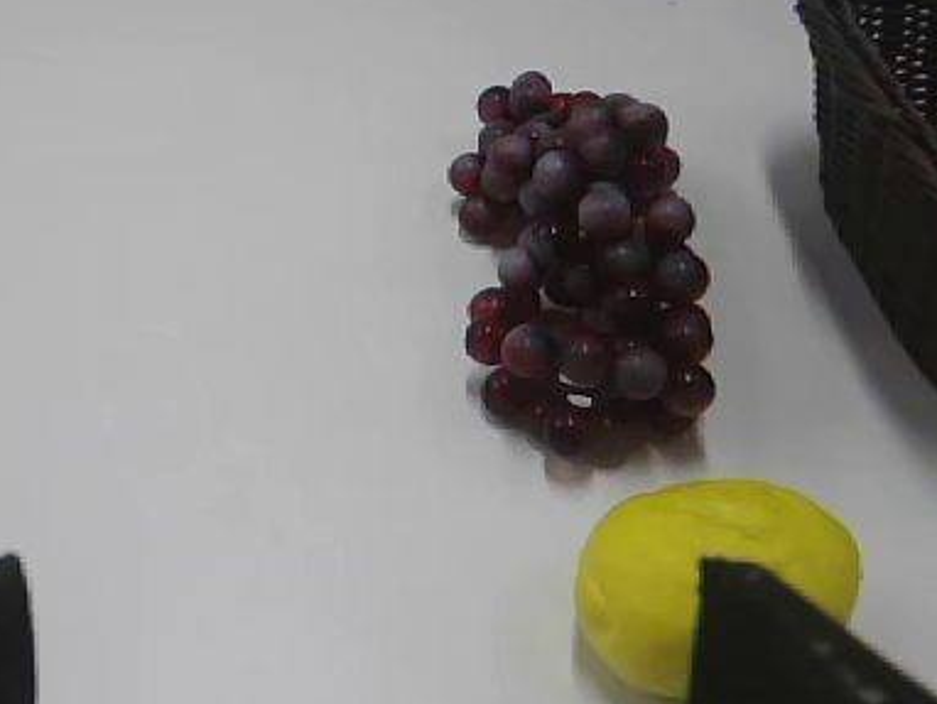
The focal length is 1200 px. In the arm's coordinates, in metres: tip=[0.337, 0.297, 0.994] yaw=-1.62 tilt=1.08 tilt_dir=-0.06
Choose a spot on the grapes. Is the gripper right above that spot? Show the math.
Grapes: at (585, 263)
Where the gripper would land: below the image
Gap right in the image ≈ 0.091 m
Gap up in the image ≈ 0.260 m
Image right, in the arm's axes = (cos(yaw), sin(yaw)) = (cos(-1.62), sin(-1.62)) = (-0.049, -0.999)
Image up, in the arm's axes = (-sin(yaw), cos(yaw)) = (0.999, -0.049)
Move = gap right × image right + gap up × image up = 0.091 × (-0.049, -0.999) + 0.260 × (0.999, -0.049) = (0.255, -0.104) m
Goal = tip + move = (0.337, 0.297) + (0.255, -0.104) = (0.592, 0.193) m
Distance to move = √(0.255² + (-0.104)²) = 0.275 m
Lined up (within 0.02 m)? 0.275 ≥ 0.02, so no
